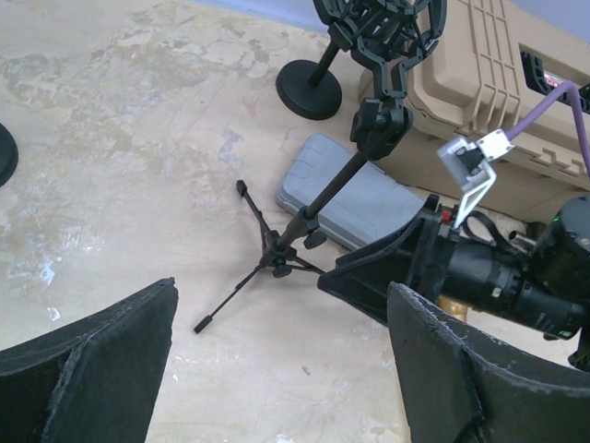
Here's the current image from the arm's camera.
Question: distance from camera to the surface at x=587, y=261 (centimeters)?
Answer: 24.5 cm

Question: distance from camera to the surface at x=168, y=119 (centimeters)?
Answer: 53.2 cm

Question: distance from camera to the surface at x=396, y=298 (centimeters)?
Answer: 13.3 cm

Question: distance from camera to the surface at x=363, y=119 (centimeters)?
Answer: 24.5 cm

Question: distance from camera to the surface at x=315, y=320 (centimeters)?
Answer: 49.3 cm

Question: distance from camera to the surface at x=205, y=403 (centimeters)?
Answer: 41.6 cm

